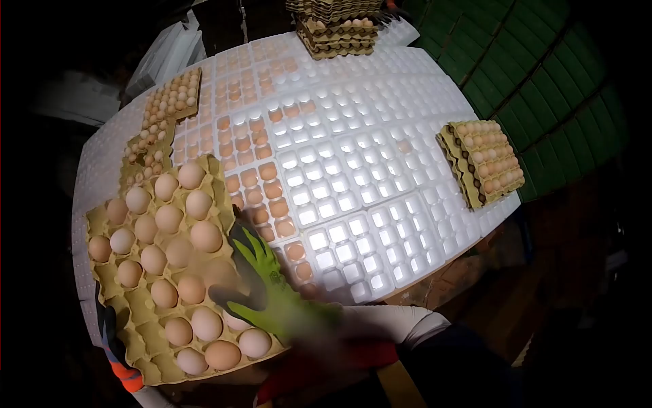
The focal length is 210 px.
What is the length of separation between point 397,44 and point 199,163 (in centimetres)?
111.2

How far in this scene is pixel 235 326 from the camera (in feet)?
0.661

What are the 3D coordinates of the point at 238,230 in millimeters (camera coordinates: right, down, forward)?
(-112, 36, 265)

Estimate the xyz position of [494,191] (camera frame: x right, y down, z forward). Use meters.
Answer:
(0.525, -0.039, 0.470)

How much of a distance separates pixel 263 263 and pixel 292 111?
0.561m

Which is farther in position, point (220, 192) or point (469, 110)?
point (469, 110)

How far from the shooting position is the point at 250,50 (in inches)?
28.81

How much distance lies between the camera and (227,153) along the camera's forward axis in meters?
0.600

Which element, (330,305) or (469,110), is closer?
(330,305)

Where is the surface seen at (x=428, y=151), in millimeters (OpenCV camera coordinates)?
(371, -182, 636)

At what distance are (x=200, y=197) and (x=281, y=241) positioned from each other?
1.014 ft

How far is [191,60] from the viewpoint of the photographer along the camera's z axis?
1.579m

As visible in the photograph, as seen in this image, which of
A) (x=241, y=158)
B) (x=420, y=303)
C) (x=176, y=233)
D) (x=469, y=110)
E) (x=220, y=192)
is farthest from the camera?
(x=420, y=303)

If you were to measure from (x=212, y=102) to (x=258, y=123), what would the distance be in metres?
0.238

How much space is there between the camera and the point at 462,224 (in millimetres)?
568

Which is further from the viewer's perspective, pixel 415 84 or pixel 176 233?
pixel 415 84

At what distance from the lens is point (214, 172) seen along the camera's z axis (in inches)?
11.31

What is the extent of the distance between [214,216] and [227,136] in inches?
18.67

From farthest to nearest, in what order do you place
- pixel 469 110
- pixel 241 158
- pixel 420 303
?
pixel 420 303 → pixel 469 110 → pixel 241 158

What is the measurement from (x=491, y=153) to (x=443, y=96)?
38.2 cm

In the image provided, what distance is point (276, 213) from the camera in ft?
1.911

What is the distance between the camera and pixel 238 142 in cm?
61.6

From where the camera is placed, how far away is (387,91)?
0.697m
